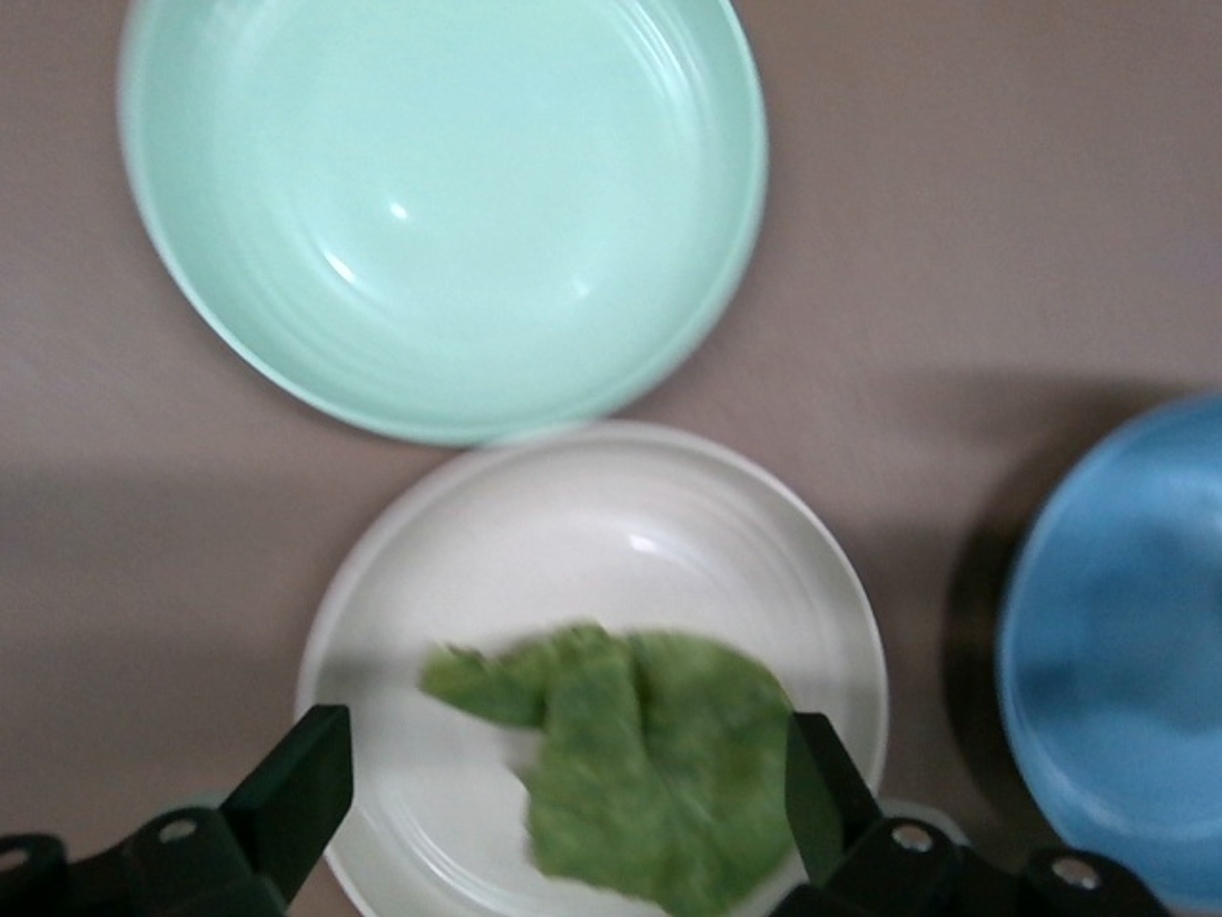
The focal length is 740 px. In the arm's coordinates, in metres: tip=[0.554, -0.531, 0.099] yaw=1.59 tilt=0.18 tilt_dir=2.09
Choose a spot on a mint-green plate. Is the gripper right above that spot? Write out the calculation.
Mint-green plate: pixel (464, 218)
Spot straight below the gripper: (547, 647)
Error right in the image ~ -0.025 m
Error up in the image ~ 0.148 m
Image right, in the arm's axes = (cos(yaw), sin(yaw)) = (cos(1.59), sin(1.59)) = (-0.019, 1.000)
Image up, in the arm's axes = (-sin(yaw), cos(yaw)) = (-1.000, -0.019)
Move = error right * image right + error up * image up = -0.025 * (-0.019, 1.000) + 0.148 * (-1.000, -0.019) = (-0.148, -0.028) m
Goal = tip + move = (0.554, -0.531) + (-0.148, -0.028) = (0.406, -0.559) m
Distance to move = sqrt((-0.148)**2 + (-0.028)**2) = 0.151 m
Lined up (within 0.02 m)? 0.151 >= 0.02, so no
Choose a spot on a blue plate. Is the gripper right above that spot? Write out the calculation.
Blue plate: pixel (1110, 654)
Spot straight below the gripper: (547, 647)
Error right in the image ~ 0.218 m
Error up in the image ~ -0.015 m
Image right, in the arm's axes = (cos(yaw), sin(yaw)) = (cos(1.59), sin(1.59)) = (-0.019, 1.000)
Image up, in the arm's axes = (-sin(yaw), cos(yaw)) = (-1.000, -0.019)
Move = error right * image right + error up * image up = 0.218 * (-0.019, 1.000) + (-0.015) * (-1.000, -0.019) = (0.011, 0.218) m
Goal = tip + move = (0.554, -0.531) + (0.011, 0.218) = (0.565, -0.313) m
Distance to move = sqrt(0.011**2 + 0.218**2) = 0.218 m
Lined up (within 0.02 m)? 0.218 >= 0.02, so no
